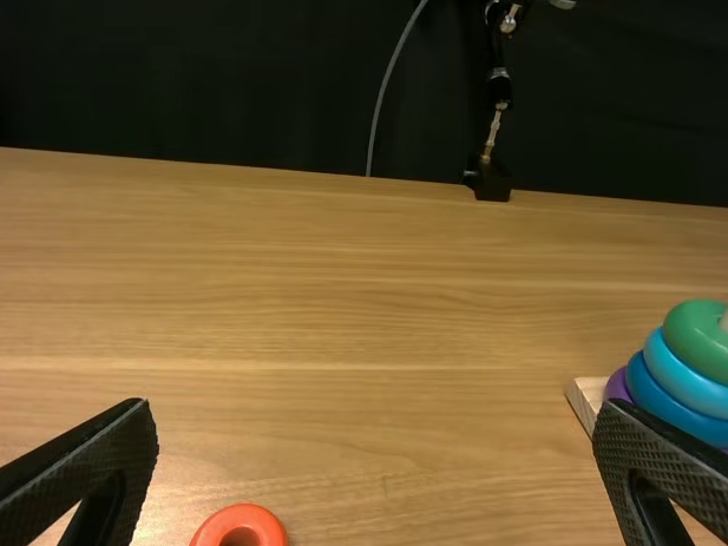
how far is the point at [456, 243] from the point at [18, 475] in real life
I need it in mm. I'd say 459 mm.
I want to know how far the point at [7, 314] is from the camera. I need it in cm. Looks like 31.6 cm.
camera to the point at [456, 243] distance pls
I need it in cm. Maybe 49.3 cm.
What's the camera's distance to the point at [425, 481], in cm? About 25.2 cm.
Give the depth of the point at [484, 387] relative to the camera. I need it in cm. Roughly 31.9 cm.
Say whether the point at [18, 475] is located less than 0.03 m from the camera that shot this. no
